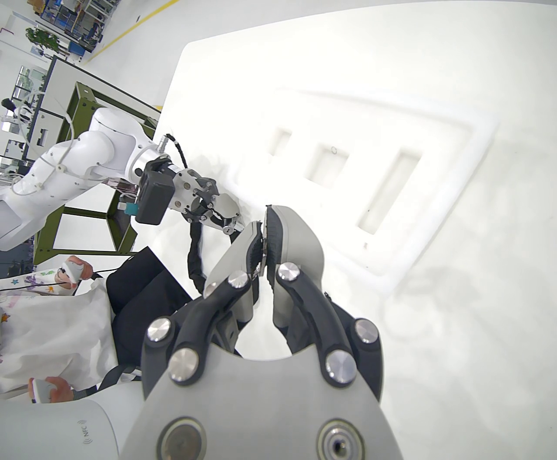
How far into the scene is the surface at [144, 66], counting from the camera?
235.9 cm

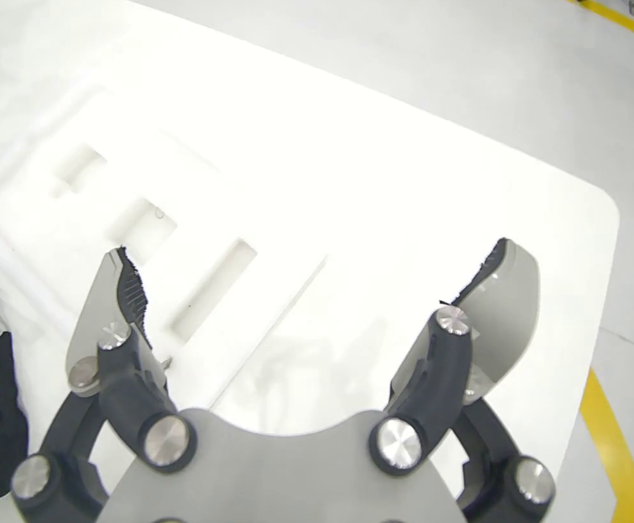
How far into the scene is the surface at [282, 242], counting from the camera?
26.4 cm

